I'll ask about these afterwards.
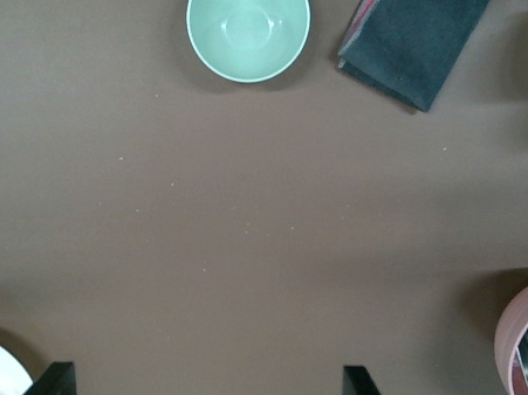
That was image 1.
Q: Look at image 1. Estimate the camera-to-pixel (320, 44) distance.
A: 50.5cm
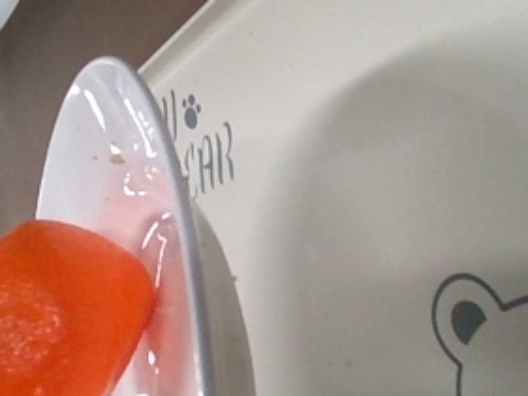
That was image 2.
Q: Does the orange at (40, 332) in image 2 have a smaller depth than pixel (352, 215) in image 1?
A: yes
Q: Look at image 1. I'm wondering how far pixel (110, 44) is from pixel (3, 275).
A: 30.9cm
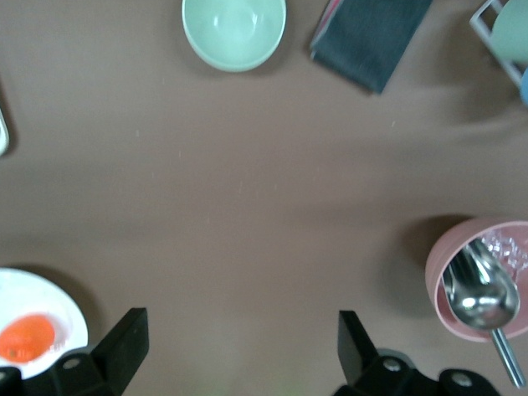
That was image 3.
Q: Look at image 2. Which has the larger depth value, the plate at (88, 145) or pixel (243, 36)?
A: pixel (243, 36)
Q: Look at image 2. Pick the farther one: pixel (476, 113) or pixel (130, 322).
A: pixel (476, 113)
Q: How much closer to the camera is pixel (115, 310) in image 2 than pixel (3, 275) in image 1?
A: 33.1cm
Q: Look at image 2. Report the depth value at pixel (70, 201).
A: 24.5cm
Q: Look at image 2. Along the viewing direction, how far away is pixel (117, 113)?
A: 21.3cm
